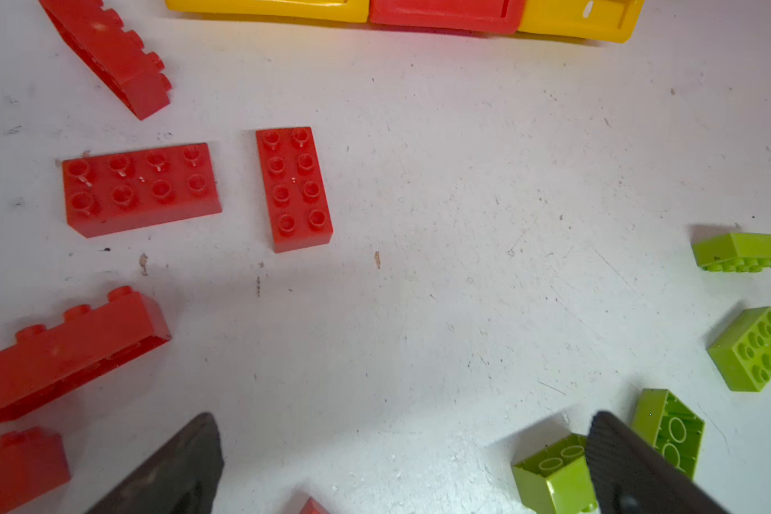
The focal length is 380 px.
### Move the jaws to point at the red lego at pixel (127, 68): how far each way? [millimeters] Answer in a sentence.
Move 138 mm to the left and 66 mm up to align with the red lego at pixel (127, 68).

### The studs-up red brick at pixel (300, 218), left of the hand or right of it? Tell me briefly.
From what I can see, left.

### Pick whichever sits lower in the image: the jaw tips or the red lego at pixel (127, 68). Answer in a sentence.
In the image, the jaw tips appear lower than the red lego at pixel (127, 68).

